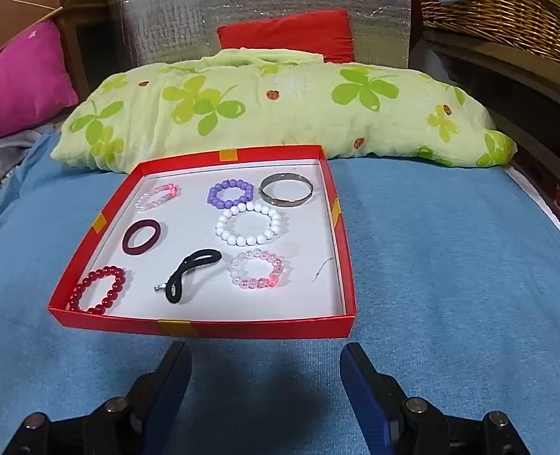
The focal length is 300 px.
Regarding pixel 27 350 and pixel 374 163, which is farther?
pixel 374 163

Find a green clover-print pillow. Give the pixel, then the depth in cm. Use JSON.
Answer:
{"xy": [281, 105], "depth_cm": 41.2}

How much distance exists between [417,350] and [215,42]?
1.035 meters

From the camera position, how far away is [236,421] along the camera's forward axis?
0.530ft

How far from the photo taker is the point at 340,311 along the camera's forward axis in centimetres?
22.5

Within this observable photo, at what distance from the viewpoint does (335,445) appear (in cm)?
14.7

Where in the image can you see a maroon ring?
(144, 237)

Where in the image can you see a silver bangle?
(286, 188)

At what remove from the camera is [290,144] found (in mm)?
418

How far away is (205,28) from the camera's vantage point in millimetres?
829

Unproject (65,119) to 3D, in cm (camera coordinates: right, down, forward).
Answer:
(-59.7, -33.5, 64.7)

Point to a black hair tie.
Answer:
(177, 276)

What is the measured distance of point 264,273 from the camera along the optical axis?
25.5 centimetres

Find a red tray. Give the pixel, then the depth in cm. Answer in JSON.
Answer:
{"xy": [347, 265], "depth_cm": 22.6}

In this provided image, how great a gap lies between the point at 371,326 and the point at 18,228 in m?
0.546

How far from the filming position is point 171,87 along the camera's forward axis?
0.448m

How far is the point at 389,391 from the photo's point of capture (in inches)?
3.05

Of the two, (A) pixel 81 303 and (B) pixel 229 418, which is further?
(A) pixel 81 303

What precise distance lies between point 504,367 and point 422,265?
0.417 feet

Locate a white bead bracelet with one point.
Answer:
(248, 226)

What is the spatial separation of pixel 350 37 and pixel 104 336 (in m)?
0.978

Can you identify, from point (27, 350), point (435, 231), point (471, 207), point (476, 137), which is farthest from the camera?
point (476, 137)

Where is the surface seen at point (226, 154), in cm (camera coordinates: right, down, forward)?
(-7.2, -10.2, 39.8)
